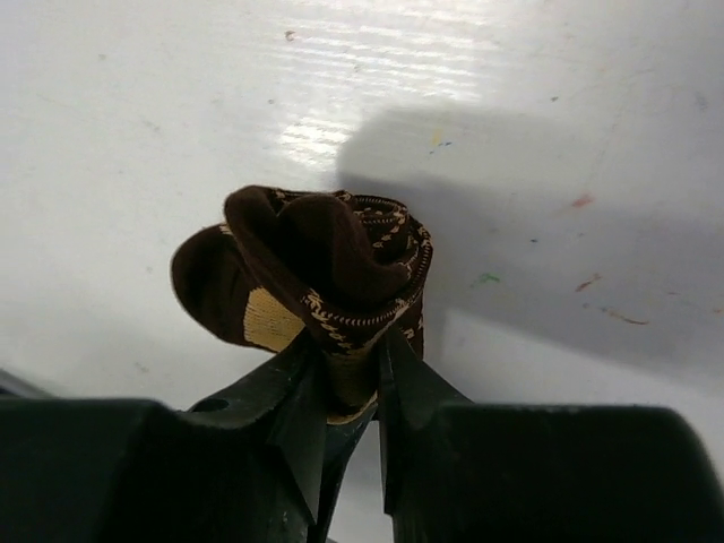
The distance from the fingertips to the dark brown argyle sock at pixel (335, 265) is 0.035 m.
